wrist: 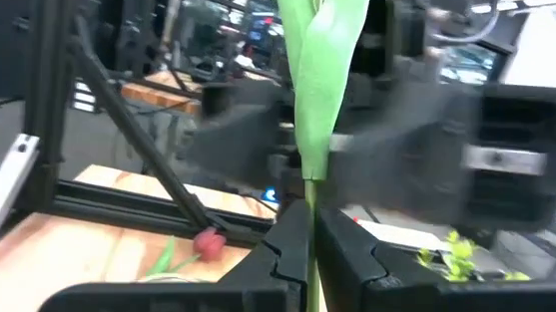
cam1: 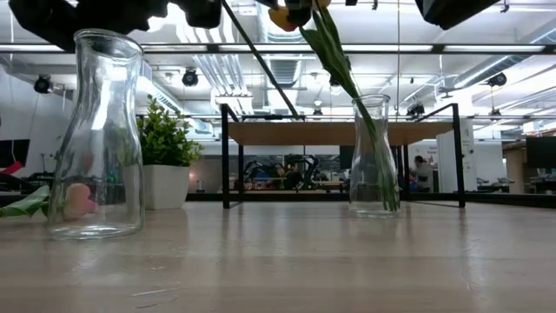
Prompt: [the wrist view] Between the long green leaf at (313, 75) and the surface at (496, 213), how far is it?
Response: The distance of the surface at (496, 213) from the long green leaf at (313, 75) is about 9.3 cm.

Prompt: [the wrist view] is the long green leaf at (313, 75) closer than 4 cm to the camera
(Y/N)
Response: N

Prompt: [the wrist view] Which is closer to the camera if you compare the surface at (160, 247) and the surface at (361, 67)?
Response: In the comparison between the surface at (160, 247) and the surface at (361, 67), the closer to the camera is the surface at (361, 67).

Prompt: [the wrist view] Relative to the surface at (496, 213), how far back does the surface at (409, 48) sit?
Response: Compared with the surface at (496, 213), the surface at (409, 48) is farther from the lens by 4.2 cm.

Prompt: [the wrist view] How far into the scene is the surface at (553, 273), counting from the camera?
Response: The picture puts the surface at (553, 273) at a depth of 257.5 cm.

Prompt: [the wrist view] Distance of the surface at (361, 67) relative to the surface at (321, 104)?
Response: The surface at (321, 104) and the surface at (361, 67) are 8.4 cm apart.

